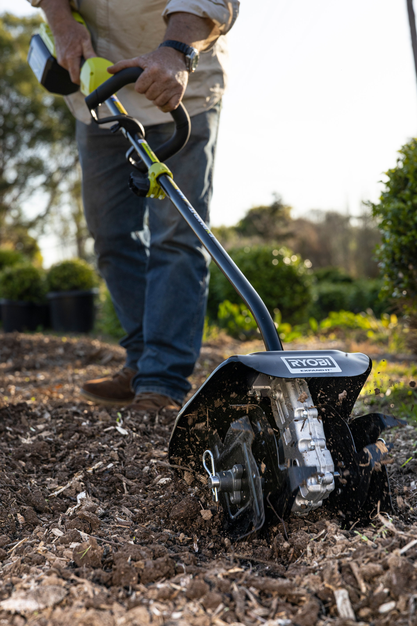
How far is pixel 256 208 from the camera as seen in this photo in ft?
62.7

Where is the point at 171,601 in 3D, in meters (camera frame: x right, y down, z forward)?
(-0.07, 0.54, 0.91)

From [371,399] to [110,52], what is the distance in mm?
2195

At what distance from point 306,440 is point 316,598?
303mm

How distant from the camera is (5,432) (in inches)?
75.9

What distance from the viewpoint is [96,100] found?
1827mm

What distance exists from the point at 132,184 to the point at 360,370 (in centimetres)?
114

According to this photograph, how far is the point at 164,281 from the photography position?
2256 mm

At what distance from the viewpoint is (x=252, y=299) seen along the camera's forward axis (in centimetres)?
132

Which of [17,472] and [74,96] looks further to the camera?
[74,96]

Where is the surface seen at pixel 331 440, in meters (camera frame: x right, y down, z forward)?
(0.30, 0.31, 1.17)

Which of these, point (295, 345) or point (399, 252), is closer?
point (399, 252)

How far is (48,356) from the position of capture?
14.9 feet

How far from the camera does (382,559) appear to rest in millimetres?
955

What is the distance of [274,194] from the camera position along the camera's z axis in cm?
1861

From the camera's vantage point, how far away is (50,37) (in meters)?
2.39

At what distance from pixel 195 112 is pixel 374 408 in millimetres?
1724

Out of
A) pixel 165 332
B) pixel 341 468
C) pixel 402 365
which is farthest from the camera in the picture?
pixel 402 365

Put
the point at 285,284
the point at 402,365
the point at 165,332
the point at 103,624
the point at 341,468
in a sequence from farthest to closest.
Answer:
the point at 285,284, the point at 402,365, the point at 165,332, the point at 341,468, the point at 103,624

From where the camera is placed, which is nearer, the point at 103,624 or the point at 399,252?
the point at 103,624

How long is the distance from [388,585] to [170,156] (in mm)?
1550

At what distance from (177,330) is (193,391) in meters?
0.62

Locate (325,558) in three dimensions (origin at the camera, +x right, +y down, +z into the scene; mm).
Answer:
(247, 517, 1021)
